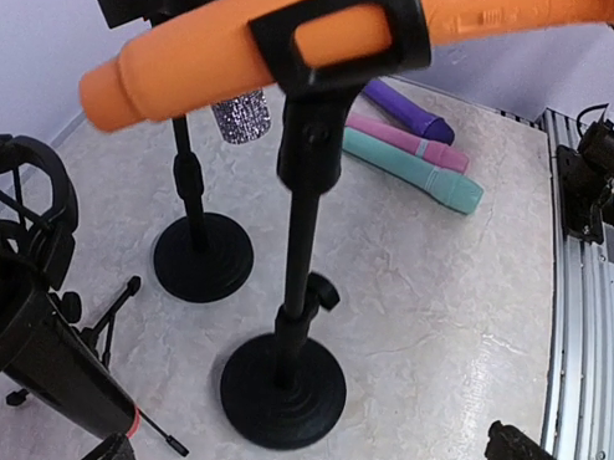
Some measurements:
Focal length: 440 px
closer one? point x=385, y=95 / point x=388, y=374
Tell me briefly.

From the camera's viewpoint, the closer of point x=385, y=95 and point x=388, y=374 is point x=388, y=374.

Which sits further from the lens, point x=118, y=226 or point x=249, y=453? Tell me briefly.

Seen from the camera, of point x=249, y=453 and point x=118, y=226 the further one is point x=118, y=226.

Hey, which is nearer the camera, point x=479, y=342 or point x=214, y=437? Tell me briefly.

Looking at point x=479, y=342 and point x=214, y=437, what sits nearer the lens is point x=214, y=437.

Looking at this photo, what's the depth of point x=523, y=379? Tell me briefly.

The camera sees point x=523, y=379 at a depth of 41.2 cm.

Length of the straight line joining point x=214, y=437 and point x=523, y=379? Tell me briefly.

The distance from point x=214, y=437 to point x=523, y=379 is 32.1 cm.

